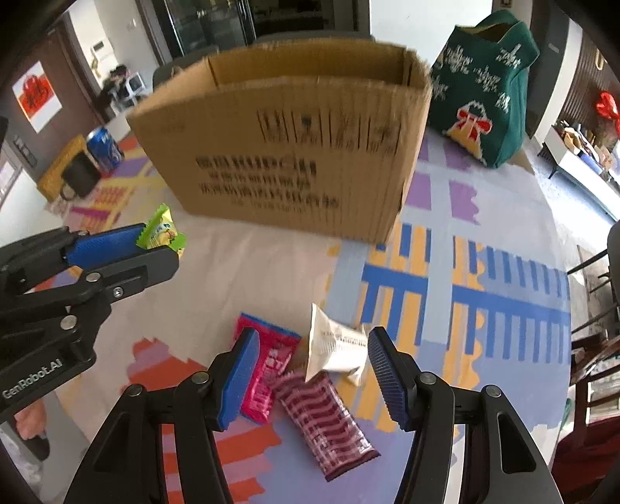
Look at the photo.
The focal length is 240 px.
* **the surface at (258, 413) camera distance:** 0.155 meters.
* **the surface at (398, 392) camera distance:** 0.073 meters.
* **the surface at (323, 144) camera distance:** 0.126 meters.
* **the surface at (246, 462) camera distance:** 0.143 meters.
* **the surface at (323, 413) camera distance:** 0.151 meters.
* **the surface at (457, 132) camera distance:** 0.242 meters.
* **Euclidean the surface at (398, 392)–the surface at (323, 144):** 0.130 meters.
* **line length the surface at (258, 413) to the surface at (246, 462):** 0.053 meters.
